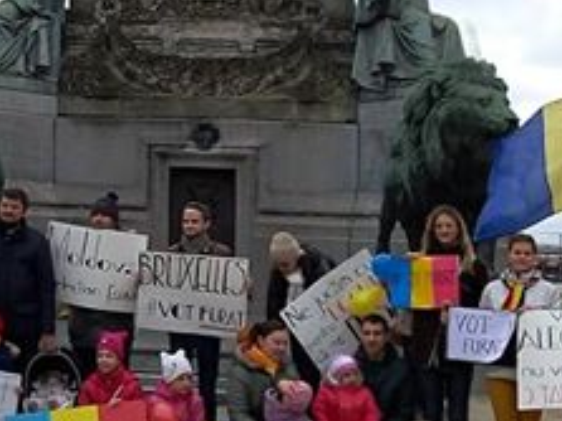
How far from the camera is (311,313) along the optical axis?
9.49m

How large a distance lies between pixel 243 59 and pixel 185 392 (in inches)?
334

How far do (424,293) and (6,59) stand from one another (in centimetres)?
891

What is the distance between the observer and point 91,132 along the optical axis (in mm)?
16948

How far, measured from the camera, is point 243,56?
17.0 metres

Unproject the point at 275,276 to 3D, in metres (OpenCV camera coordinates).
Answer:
(-0.03, 0.38, 9.75)

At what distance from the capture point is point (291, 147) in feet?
55.2

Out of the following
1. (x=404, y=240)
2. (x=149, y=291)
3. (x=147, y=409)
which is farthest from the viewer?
(x=404, y=240)

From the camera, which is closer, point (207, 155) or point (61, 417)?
point (61, 417)

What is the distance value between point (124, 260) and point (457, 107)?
3.91 meters

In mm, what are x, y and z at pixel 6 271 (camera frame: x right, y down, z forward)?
(-1597, 356, 9886)

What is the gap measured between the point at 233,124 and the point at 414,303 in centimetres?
807

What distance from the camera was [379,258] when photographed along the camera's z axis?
9091mm

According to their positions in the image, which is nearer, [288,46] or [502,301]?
[502,301]

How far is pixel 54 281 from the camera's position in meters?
10.1

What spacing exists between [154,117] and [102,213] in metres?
6.21

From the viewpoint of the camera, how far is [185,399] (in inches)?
349

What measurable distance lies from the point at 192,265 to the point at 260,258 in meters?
6.09

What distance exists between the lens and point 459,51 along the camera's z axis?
55.5ft

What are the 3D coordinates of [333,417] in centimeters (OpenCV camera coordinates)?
(28, 109, 879)

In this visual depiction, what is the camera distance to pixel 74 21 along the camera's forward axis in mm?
17252

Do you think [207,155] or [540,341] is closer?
[540,341]

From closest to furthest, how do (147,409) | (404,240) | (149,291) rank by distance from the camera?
(147,409) < (149,291) < (404,240)
